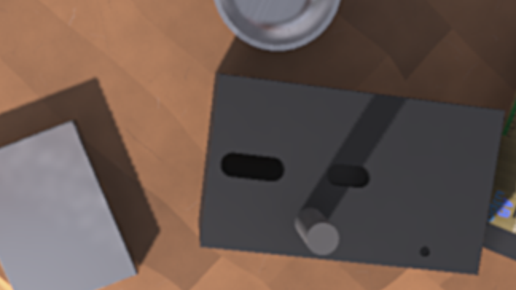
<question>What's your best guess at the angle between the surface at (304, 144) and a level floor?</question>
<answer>0 degrees</answer>
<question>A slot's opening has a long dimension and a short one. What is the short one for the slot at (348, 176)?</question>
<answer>1.2 centimeters</answer>
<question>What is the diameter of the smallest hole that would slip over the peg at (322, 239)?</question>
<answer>1.6 centimeters</answer>
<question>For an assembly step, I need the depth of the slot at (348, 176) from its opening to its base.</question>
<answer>1.2 centimeters</answer>
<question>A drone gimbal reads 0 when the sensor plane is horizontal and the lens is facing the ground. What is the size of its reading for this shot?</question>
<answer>7 degrees</answer>
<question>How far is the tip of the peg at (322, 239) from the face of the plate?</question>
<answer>4.5 centimeters</answer>
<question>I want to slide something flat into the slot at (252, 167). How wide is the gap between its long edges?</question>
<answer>1.3 centimeters</answer>
